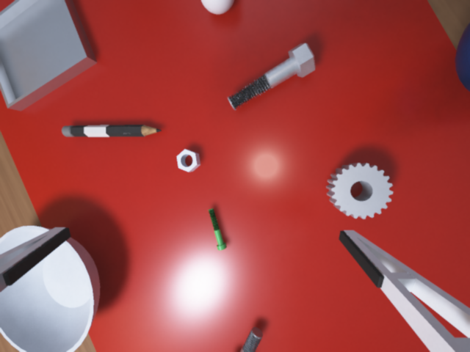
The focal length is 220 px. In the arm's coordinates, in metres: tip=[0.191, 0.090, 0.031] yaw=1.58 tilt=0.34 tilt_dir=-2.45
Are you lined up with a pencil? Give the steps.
Pencil: at (108, 130)
Spot straight below the gripper: (243, 200)
Error right in the image ≈ -0.117 m
Error up in the image ≈ 0.057 m
Image right, in the arm's axes = (cos(yaw), sin(yaw)) = (cos(1.58), sin(1.58)) = (-0.009, 1.000)
Image up, in the arm's axes = (-sin(yaw), cos(yaw)) = (-1.000, -0.009)
Move = error right × image right + error up × image up = -0.117 × (-0.009, 1.000) + 0.057 × (-1.000, -0.009) = (-0.056, -0.118) m
New position = tip + move = (0.191, 0.090) + (-0.056, -0.118) = (0.135, -0.028) m
Distance to move = √((-0.056)² + (-0.118)²) = 0.131 m
Lined up (within 0.02 m)? 0.131 ≥ 0.02, so no
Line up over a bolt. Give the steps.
Bolt: at (217, 231)
Spot straight below the gripper: (243, 200)
Error right in the image ≈ -0.020 m
Error up in the image ≈ -0.025 m
Image right, in the arm's axes = (cos(yaw), sin(yaw)) = (cos(1.58), sin(1.58)) = (-0.009, 1.000)
Image up, in the arm's axes = (-sin(yaw), cos(yaw)) = (-1.000, -0.009)
Move = error right × image right + error up × image up = -0.020 × (-0.009, 1.000) + (-0.025) × (-1.000, -0.009) = (0.025, -0.020) m
New position = tip + move = (0.191, 0.090) + (0.025, -0.020) = (0.216, 0.070) m
Distance to move = √(0.025² + (-0.020)²) = 0.032 m
Lined up before the move (within 0.02 m)? 0.032 ≥ 0.02, so no
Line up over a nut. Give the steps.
Nut: at (183, 158)
Spot straight below the gripper: (243, 200)
Error right in the image ≈ -0.050 m
Error up in the image ≈ 0.033 m
Image right, in the arm's axes = (cos(yaw), sin(yaw)) = (cos(1.58), sin(1.58)) = (-0.009, 1.000)
Image up, in the arm's axes = (-sin(yaw), cos(yaw)) = (-1.000, -0.009)
Move = error right × image right + error up × image up = -0.050 × (-0.009, 1.000) + 0.033 × (-1.000, -0.009) = (-0.033, -0.050) m
New position = tip + move = (0.191, 0.090) + (-0.033, -0.050) = (0.158, 0.040) m
Distance to move = √((-0.033)² + (-0.050)²) = 0.060 m
Lined up before the move (within 0.02 m)? 0.060 ≥ 0.02, so no
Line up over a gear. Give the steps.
Gear: at (369, 192)
Spot straight below the gripper: (243, 200)
Error right in the image ≈ 0.087 m
Error up in the image ≈ 0.011 m
Image right, in the arm's axes = (cos(yaw), sin(yaw)) = (cos(1.58), sin(1.58)) = (-0.009, 1.000)
Image up, in the arm's axes = (-sin(yaw), cos(yaw)) = (-1.000, -0.009)
Move = error right × image right + error up × image up = 0.087 × (-0.009, 1.000) + 0.011 × (-1.000, -0.009) = (-0.012, 0.087) m
New position = tip + move = (0.191, 0.090) + (-0.012, 0.087) = (0.179, 0.177) m
Distance to move = √((-0.012)² + 0.087²) = 0.088 m
Lined up before the move (within 0.02 m)? 0.088 ≥ 0.02, so no
